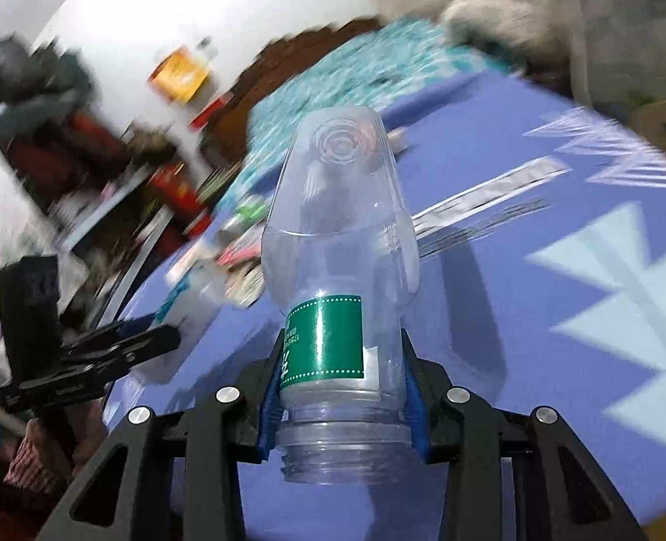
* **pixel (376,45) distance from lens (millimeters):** 1616
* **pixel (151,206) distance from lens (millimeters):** 1929
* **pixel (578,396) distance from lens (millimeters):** 89
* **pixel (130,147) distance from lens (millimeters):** 1705
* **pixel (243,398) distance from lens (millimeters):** 76
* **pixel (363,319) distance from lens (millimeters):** 95
